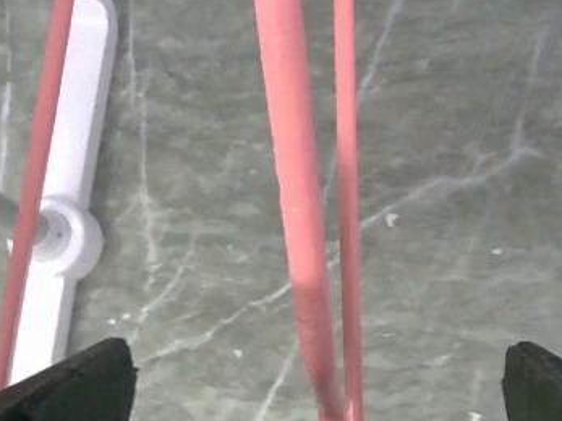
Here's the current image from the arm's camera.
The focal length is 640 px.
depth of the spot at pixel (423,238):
43.9 centimeters.
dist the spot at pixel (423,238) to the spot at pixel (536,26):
18.3 centimeters.
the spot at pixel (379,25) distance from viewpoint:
48.8 centimeters.
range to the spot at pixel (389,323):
42.6 centimeters.
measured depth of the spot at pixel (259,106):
48.4 centimeters.
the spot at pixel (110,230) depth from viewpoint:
47.4 centimeters.
